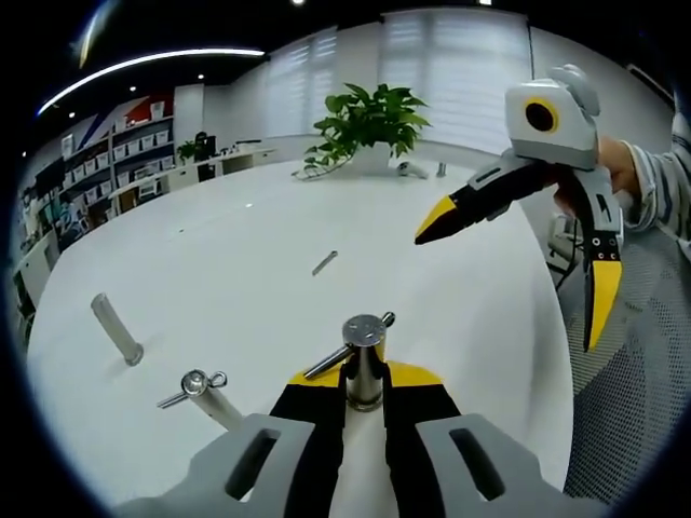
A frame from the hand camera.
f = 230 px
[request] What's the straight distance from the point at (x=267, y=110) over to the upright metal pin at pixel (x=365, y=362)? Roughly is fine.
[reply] Straight line: 4.4 meters.
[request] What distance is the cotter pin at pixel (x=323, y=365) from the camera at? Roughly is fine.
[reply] Somewhere near 0.1 meters.
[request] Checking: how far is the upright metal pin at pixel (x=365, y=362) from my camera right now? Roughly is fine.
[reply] It's roughly 0.1 meters from the lens.
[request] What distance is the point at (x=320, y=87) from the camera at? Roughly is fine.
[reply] It's 2.5 meters away.
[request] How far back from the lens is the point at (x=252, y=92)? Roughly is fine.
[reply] 3.1 meters.
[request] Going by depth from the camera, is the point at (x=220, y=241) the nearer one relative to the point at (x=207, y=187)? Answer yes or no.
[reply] Yes.
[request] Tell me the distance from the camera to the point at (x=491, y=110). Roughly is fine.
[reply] 1.6 meters from the camera.
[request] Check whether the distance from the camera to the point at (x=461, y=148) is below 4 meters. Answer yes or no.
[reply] Yes.
